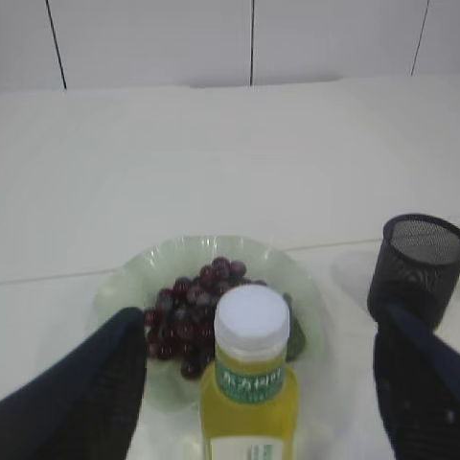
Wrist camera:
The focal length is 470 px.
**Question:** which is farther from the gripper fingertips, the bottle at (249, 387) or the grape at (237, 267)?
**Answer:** The grape

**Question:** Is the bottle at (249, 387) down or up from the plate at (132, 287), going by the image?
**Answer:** Down

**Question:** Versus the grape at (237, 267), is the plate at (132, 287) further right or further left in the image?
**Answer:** Left

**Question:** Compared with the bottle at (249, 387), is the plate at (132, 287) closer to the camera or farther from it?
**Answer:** Farther

